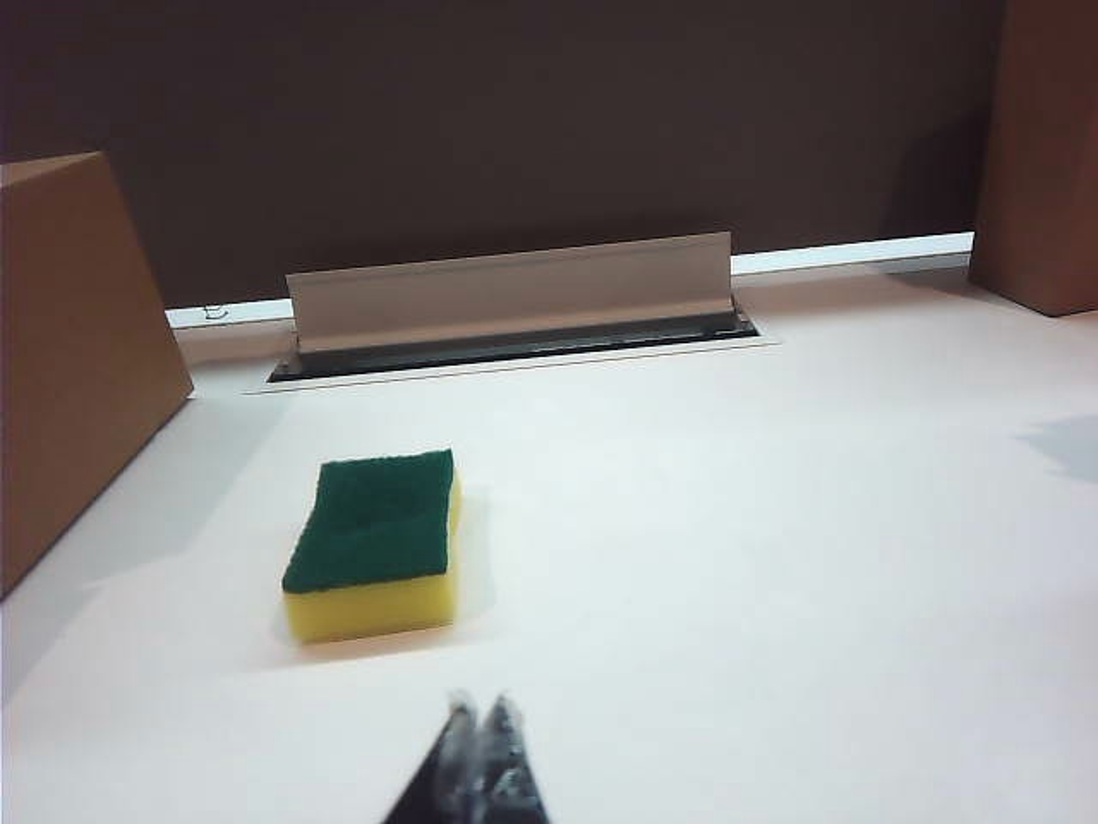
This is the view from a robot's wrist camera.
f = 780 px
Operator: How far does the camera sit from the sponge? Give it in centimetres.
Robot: 33.2
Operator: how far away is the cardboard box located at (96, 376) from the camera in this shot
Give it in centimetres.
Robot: 46.4
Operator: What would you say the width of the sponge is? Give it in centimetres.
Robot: 7.0
